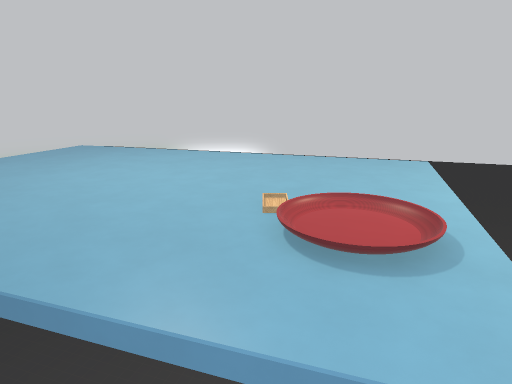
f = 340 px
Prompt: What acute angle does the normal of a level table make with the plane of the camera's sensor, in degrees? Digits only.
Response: 15

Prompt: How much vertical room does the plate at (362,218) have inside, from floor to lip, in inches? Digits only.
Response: 0.8

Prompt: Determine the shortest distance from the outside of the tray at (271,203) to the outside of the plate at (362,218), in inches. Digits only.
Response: 0.5

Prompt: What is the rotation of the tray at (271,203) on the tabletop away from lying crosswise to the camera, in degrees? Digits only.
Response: 89

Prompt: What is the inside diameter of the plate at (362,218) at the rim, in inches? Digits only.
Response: 8.1

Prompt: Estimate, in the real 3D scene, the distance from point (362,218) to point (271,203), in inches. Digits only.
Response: 6.1

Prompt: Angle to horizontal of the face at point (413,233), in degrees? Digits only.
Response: 1

